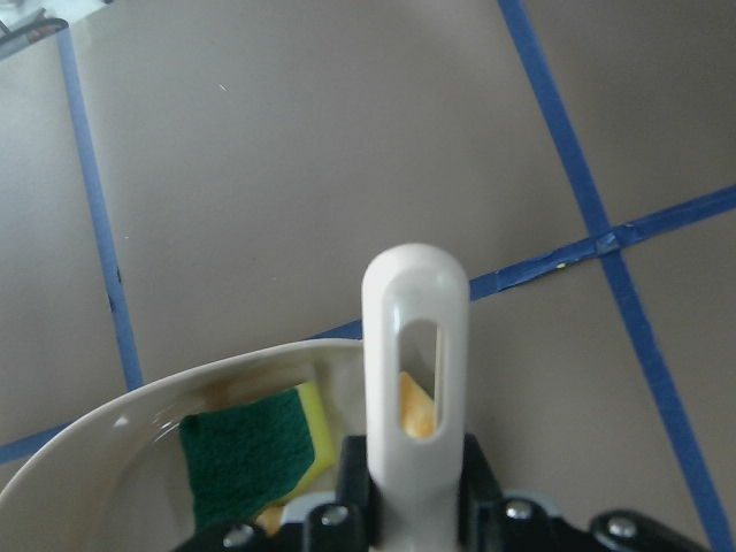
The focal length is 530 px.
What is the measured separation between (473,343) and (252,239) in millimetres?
125

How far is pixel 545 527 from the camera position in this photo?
108 mm

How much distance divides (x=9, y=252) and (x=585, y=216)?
32.2 cm

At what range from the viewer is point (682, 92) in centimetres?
24.1

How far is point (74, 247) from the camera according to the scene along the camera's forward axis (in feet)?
1.005

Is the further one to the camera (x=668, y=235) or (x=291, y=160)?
(x=291, y=160)

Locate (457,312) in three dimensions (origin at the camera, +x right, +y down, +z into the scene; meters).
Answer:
(0.022, 0.008, 0.131)

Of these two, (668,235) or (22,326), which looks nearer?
(668,235)

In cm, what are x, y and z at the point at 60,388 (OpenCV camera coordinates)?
(-17.2, 6.1, 29.6)

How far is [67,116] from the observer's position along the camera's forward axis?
1.052 ft

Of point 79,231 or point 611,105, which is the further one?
point 79,231

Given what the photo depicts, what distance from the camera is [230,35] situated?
302 mm

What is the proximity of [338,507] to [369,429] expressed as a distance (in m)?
0.024

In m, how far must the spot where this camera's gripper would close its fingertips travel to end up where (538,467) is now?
0.099

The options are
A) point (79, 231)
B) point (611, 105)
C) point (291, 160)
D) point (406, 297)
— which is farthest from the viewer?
point (79, 231)

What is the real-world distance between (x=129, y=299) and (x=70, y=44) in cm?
16.8

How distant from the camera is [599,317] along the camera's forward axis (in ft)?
0.775

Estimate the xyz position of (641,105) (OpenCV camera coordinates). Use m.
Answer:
(0.125, -0.080, 0.245)

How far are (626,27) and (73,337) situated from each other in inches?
12.93

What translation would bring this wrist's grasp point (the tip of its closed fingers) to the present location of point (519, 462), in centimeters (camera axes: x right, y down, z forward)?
(5.4, 2.4, 7.5)

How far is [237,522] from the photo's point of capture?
4.26 inches

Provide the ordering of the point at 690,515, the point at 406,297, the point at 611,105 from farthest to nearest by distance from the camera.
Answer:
the point at 611,105 > the point at 690,515 > the point at 406,297

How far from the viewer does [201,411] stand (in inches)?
10.64

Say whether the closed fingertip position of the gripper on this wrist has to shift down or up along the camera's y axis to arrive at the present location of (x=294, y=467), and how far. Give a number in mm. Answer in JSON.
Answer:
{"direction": "down", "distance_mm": 28}

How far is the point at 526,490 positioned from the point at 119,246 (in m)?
0.246

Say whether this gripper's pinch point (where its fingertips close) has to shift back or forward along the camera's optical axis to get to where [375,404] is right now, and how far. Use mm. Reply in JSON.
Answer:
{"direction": "back", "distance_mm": 28}

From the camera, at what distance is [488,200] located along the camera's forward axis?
25.5 cm
